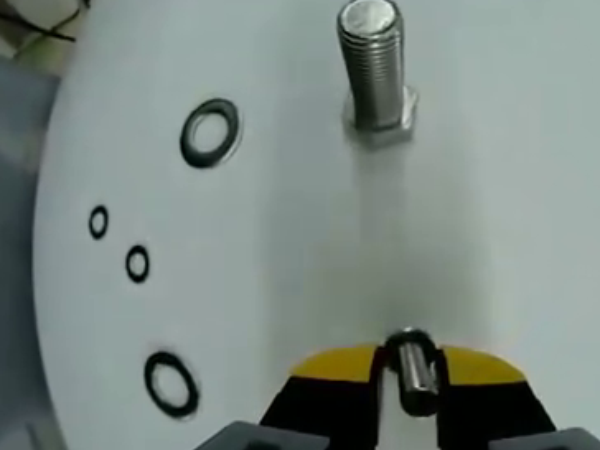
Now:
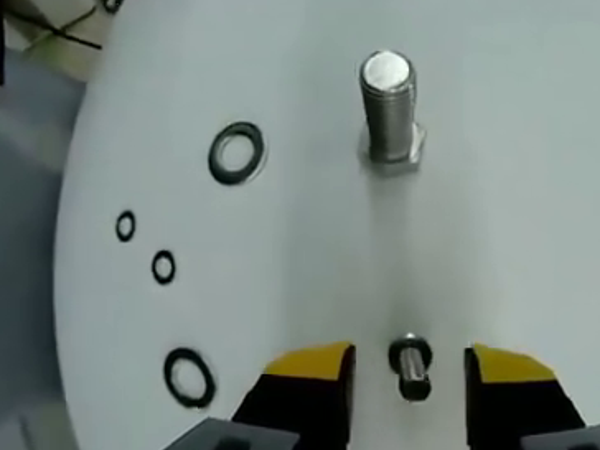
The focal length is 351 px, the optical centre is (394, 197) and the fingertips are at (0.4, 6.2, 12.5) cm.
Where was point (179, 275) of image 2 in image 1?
[153, 271]
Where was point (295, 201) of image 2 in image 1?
[275, 182]
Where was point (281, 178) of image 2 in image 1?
[259, 157]
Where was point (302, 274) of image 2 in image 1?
[284, 263]
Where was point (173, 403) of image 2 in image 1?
[156, 410]
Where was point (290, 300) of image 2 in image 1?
[273, 294]
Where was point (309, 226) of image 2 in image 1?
[290, 208]
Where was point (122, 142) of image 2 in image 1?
[96, 133]
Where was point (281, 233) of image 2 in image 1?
[259, 218]
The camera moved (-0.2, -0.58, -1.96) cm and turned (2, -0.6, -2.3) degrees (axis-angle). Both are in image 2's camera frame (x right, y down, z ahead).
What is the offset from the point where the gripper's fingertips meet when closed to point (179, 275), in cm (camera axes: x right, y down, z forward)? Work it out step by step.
Match in image 1: (153, 271)
Lens distortion: too large to triangulate
Estimated depth ~ 15.6 cm
Right of the camera ~ -11.3 cm
Down from the camera ~ 4.1 cm
Offset = (right, down, depth) - fingertips = (-11.3, 4.1, 15.6) - (0.4, 6.2, 12.5) = (-11.7, -2.1, 3.1) cm
If I closed now, would that point be between the fingertips? no
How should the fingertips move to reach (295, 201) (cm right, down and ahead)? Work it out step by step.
Match in image 1: (275, 182)
Lens distortion: too large to triangulate
Estimated depth ~ 16.5 cm
Right of the camera = (x - centre x) * depth / focal length = (295 - 394) * 16.5 / 351 = -4.7 cm
Down from the camera = (y - centre y) * depth / focal length = (201 - 197) * 16.5 / 351 = 0.2 cm
Offset = (right, down, depth) - fingertips = (-4.7, 0.2, 16.5) - (0.4, 6.2, 12.5) = (-5.1, -6.0, 4.0) cm
If I closed now, would that point be between the fingertips? no
